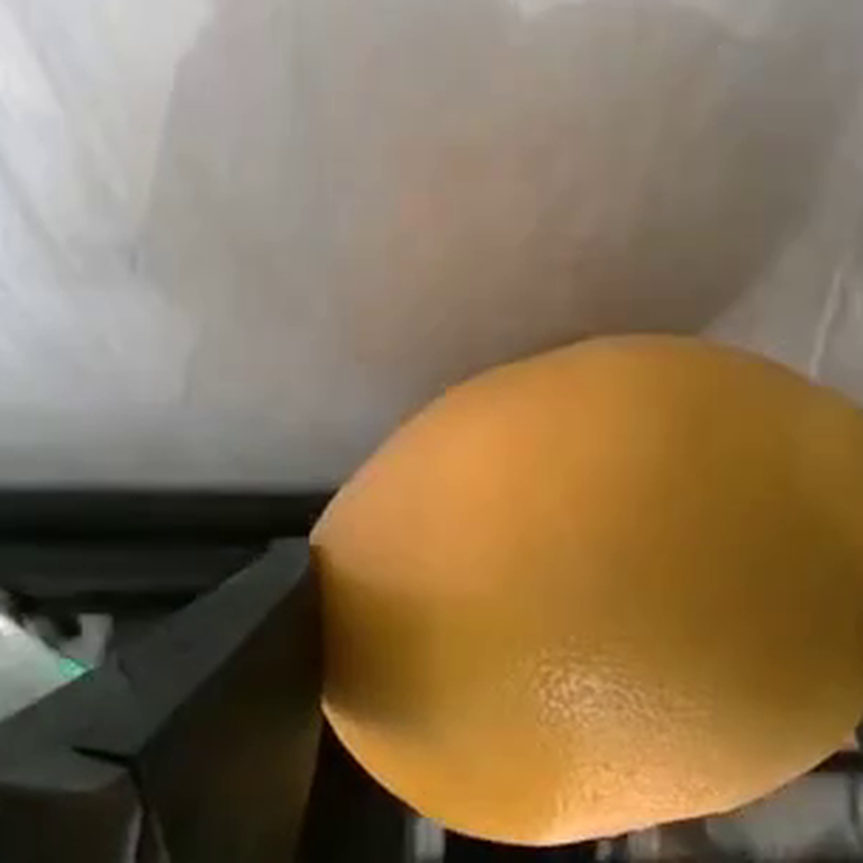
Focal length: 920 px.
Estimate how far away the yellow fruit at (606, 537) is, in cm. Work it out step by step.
True size: about 4.8 cm
Edge pixels: (567, 351), (667, 818)
Size in pixels = sqrt((667 - 567)^2 + (818 - 351)^2) = 478 px
Depth = focal length * true size / size in pixels = 920 * 4.8 / 478 = 9.2 cm
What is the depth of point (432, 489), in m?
0.094
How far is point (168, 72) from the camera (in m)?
0.094
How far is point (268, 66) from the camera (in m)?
0.093
